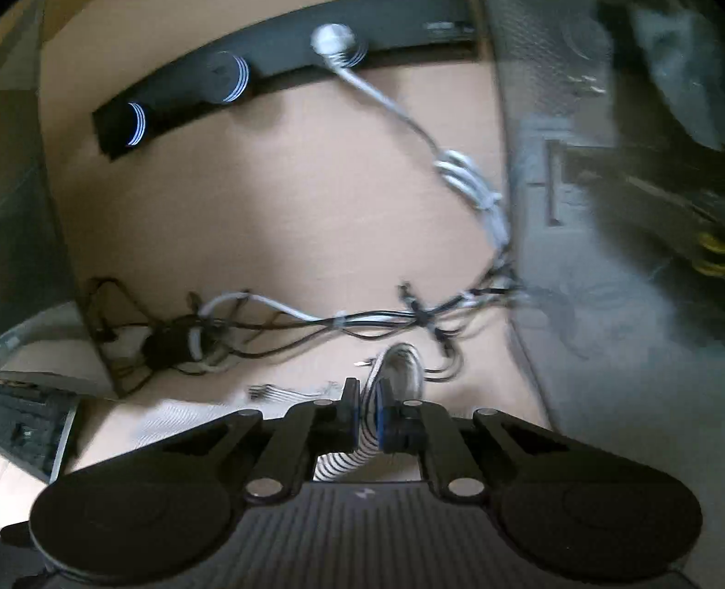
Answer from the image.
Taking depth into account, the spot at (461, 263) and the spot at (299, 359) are 21.2 centimeters apart.
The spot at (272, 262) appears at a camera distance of 41.0 centimeters.
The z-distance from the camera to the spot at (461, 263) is 38.0 centimeters.
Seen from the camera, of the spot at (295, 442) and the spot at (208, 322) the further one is the spot at (208, 322).
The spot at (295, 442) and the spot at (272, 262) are 35.9 centimeters apart.
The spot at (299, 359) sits 37.6 centimeters from the camera.
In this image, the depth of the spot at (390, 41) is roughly 26.5 centimeters.
